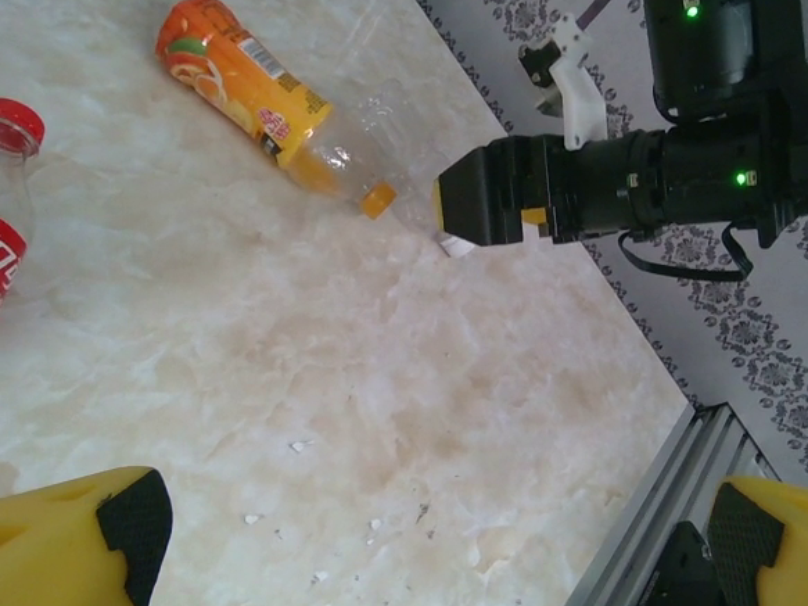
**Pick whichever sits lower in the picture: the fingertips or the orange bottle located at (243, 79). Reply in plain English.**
The fingertips are lower in the picture.

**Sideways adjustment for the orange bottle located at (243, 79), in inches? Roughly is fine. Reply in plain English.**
The left/right displacement of the orange bottle located at (243, 79) relative to the tool tip is 6in to the left.

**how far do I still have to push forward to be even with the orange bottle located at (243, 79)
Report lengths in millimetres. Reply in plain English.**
Measured along the approach axis, the fingertips are short of the orange bottle located at (243, 79) by 348mm.

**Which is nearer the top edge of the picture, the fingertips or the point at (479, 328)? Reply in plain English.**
The point at (479, 328) is closer to the top edge than the fingertips.

